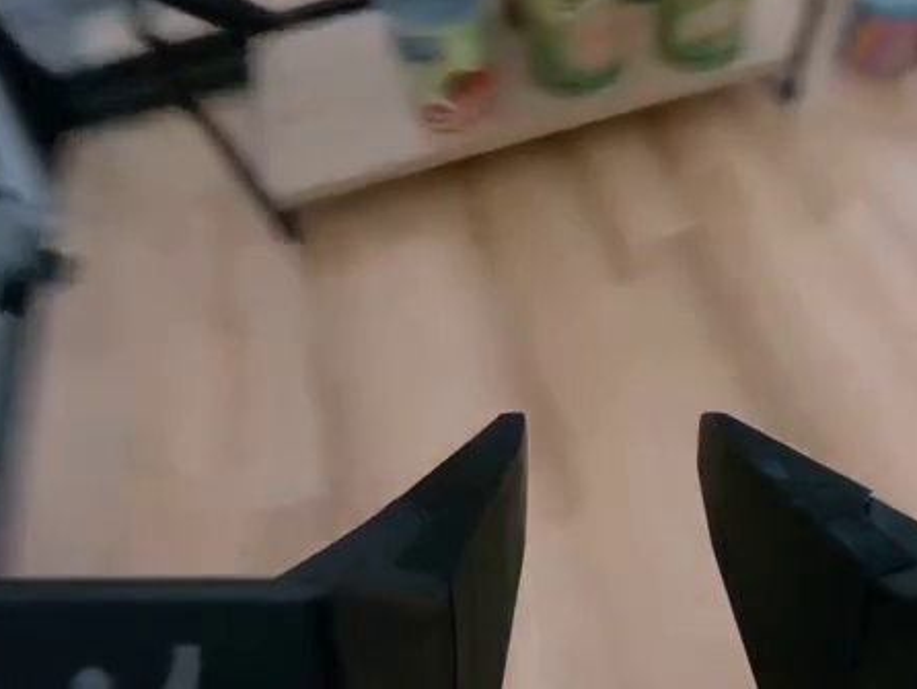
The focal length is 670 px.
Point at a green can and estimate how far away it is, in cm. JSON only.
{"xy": [689, 44], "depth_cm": 47.0}
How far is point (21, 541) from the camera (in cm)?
39.5
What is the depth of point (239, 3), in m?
0.559
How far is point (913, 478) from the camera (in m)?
0.360
